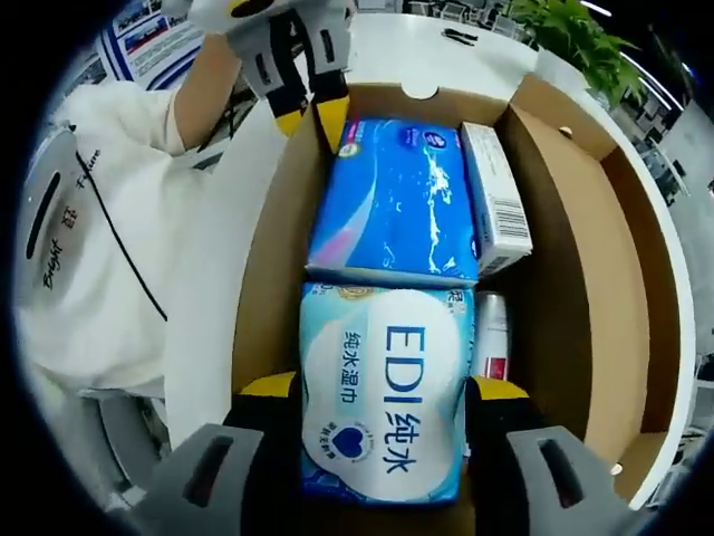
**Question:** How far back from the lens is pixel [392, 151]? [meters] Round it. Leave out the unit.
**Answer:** 0.15

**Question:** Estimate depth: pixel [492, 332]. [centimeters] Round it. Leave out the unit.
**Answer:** 13

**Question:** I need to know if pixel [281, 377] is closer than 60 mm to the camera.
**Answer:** No

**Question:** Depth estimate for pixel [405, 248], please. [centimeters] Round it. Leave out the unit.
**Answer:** 12

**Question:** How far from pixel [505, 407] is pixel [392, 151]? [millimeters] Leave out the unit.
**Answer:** 160

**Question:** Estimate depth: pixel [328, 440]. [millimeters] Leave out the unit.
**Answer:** 86

